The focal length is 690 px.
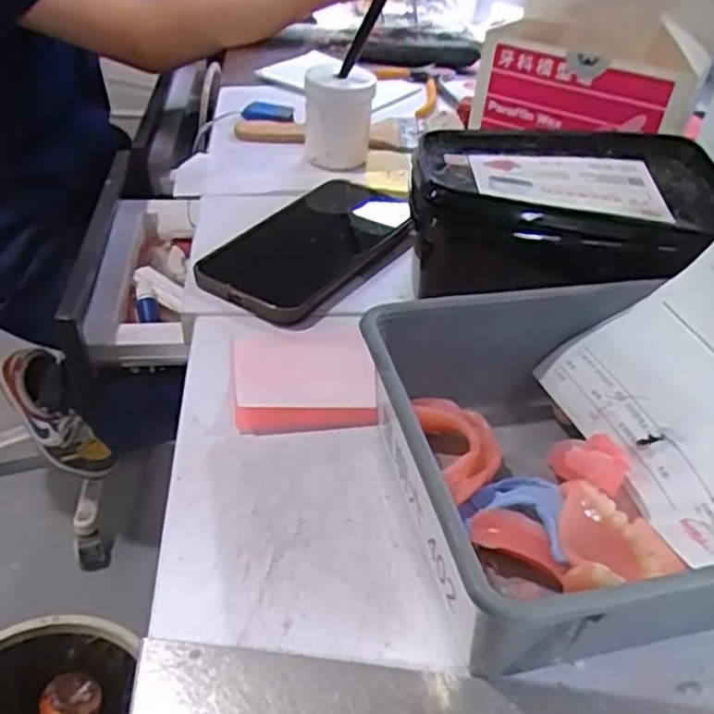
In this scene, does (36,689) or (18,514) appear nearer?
(36,689)

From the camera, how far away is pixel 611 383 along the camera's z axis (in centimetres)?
31.6

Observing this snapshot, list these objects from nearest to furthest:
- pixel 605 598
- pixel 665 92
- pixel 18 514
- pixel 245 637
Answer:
pixel 605 598
pixel 245 637
pixel 665 92
pixel 18 514

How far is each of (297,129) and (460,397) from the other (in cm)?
36.8

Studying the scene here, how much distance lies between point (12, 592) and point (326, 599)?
1152 millimetres

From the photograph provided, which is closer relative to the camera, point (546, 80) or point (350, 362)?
point (350, 362)

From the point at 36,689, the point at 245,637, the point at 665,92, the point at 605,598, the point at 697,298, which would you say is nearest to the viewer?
the point at 605,598

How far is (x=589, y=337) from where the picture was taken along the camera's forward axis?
1.108 feet

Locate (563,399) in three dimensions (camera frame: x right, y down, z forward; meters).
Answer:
(0.099, 0.020, 0.328)

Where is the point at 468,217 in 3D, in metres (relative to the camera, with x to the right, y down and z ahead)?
(0.059, -0.074, 0.364)

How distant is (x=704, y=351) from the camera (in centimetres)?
31.2

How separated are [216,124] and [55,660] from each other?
64.0 centimetres

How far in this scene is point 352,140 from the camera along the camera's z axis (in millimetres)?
562

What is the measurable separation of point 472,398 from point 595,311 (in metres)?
0.07

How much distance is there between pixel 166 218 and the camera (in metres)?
0.76

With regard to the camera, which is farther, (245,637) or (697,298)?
(697,298)

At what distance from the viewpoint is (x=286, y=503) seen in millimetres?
301

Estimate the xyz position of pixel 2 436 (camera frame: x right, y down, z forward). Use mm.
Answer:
(-682, 152, 1321)

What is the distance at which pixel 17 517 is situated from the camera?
1.24m

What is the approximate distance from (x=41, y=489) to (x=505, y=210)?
118.4cm

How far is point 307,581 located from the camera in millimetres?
272

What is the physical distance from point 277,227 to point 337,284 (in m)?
0.08

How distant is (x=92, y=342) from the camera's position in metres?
0.61
